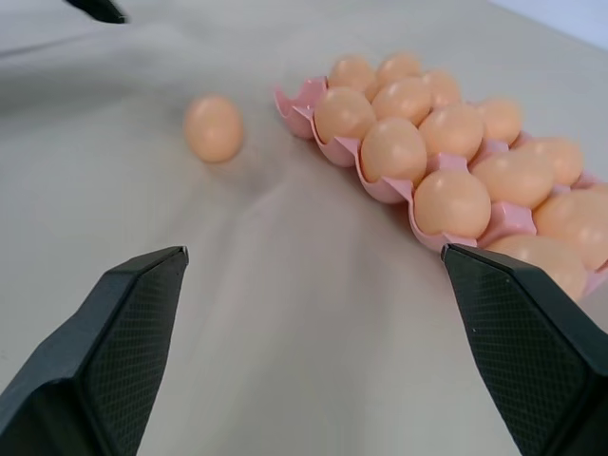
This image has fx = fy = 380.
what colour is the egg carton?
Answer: Light pink
How far are the spot at (349, 378) and the spot at (541, 323) from each other, in meters?
Answer: 0.116 meters
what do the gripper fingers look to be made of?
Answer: Black plastic or rubber, with a textured inner face
Say which is nearer to the lens: the spot at (364, 417) or the egg at (214, 126).
Answer: the spot at (364, 417)
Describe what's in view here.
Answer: A tray holding many eggs sits at the upper right on a pale grey surface, with one egg lying by itself to the left of it. Two dark gripper fingers reach in from the lower corners. A bit of something dark is also visible at the top left edge.
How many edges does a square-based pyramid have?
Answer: A square-based pyramid has eight edges.
